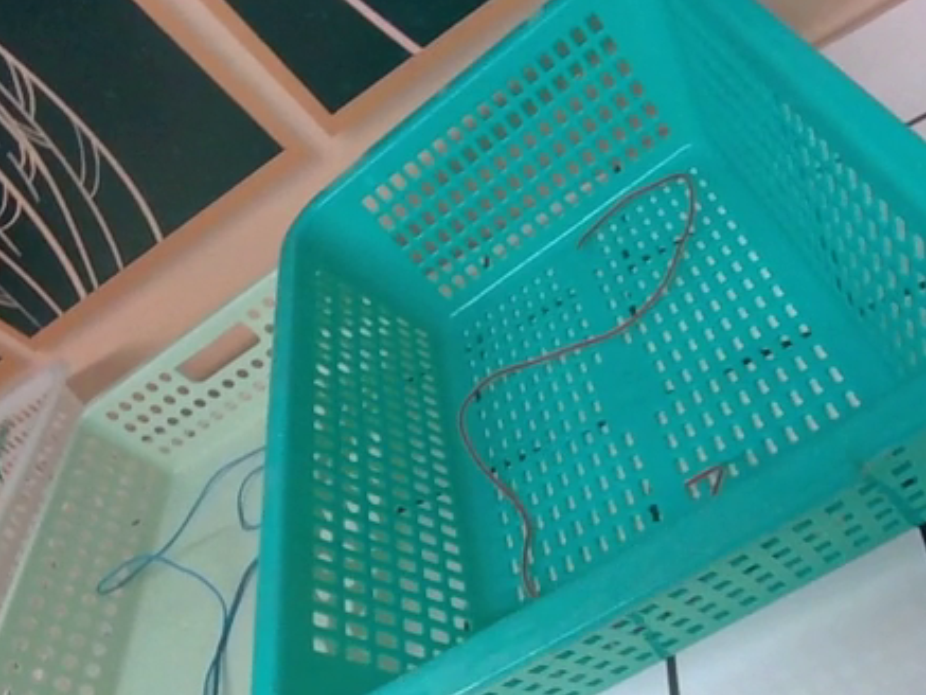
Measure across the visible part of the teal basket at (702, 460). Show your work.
True span: about 26.3 cm
Edge pixels: (257, 662), (902, 125)
Span in the image = sqrt((902 - 257)^2 + (662 - 125)^2) = 839 px
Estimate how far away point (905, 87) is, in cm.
40.4
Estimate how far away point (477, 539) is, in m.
0.404
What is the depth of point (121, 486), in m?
0.604
